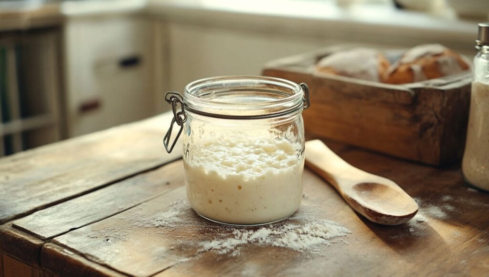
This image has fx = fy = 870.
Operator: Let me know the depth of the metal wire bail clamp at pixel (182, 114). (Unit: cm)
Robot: Estimated at 77.3 centimetres.
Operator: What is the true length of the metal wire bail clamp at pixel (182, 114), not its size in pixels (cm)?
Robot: That's around 12.3 centimetres.
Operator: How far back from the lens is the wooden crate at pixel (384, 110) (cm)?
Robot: It's about 90.0 centimetres away.
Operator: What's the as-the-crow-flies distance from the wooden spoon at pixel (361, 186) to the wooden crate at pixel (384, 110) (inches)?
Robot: Straight line: 5.1 inches.
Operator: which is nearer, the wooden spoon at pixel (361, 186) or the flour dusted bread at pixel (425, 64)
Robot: The nearer one is the wooden spoon.
